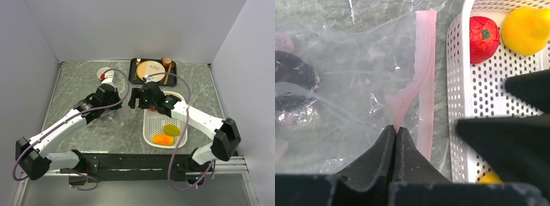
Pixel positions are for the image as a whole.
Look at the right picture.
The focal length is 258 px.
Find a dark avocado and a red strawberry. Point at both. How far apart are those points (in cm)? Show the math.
Dark avocado: pixel (282, 67), depth: about 30.6 cm
Red strawberry: pixel (483, 38), depth: about 33.0 cm
Difference in the image plane: about 25.1 cm
Depth difference = 33.0 - 30.6 = 2.4 cm
Distance = sqrt(difference in the image plane^2 + depth difference^2) = sqrt(25.1^2 + 2.4^2) = 25.2 cm
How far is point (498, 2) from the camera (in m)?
0.379
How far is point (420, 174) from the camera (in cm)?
8.1
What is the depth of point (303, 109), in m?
0.314
